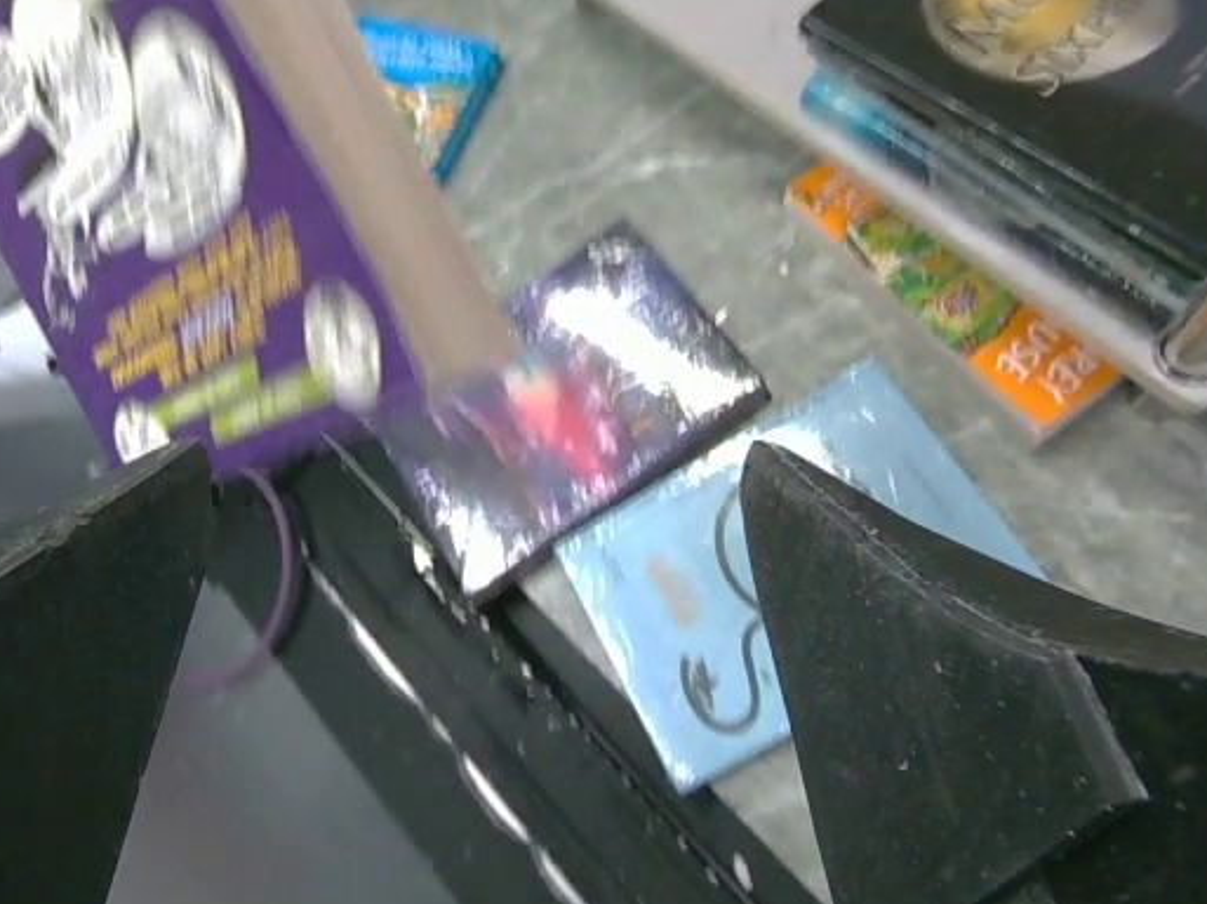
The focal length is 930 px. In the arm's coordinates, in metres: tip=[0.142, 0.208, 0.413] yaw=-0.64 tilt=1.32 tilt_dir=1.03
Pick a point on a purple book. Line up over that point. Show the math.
Purple book: pixel (194, 274)
Going straight down, the gripper lands at: (780, 676)
Offset right in the picture ≈ -0.083 m
Offset up in the picture ≈ 0.061 m
Picture right, in the arm's axes = (cos(yaw), sin(yaw)) = (cos(-0.64), sin(-0.64)) = (0.802, -0.597)
Picture up, in the arm's axes = (-sin(yaw), cos(yaw)) = (0.597, 0.802)
Move = offset right × picture right + offset up × picture up = -0.083 × (0.802, -0.597) + 0.061 × (0.597, 0.802) = (-0.030, 0.098) m
Target = tip + move = (0.142, 0.208) + (-0.030, 0.098) = (0.112, 0.306) m
Length of the move = √((-0.030)² + 0.098²) = 0.102 m
Lined up to begin with (within 0.02 m)? 0.102 ≥ 0.02, so no
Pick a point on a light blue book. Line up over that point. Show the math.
Light blue book: pixel (659, 568)
Going straight down, the gripper lands at: (780, 676)
Offset right in the picture ≈ -0.059 m
Offset up in the picture ≈ 0.059 m
Picture right, in the arm's axes = (cos(yaw), sin(yaw)) = (cos(-0.64), sin(-0.64)) = (0.802, -0.597)
Picture up, in the arm's axes = (-sin(yaw), cos(yaw)) = (0.597, 0.802)
Move = offset right × picture right + offset up × picture up = -0.059 × (0.802, -0.597) + 0.059 × (0.597, 0.802) = (-0.012, 0.083) m
Target = tip + move = (0.142, 0.208) + (-0.012, 0.083) = (0.130, 0.291) m
Length of the move = √((-0.012)² + 0.083²) = 0.084 m
Lined up to begin with (within 0.02 m)? 0.084 ≥ 0.02, so no
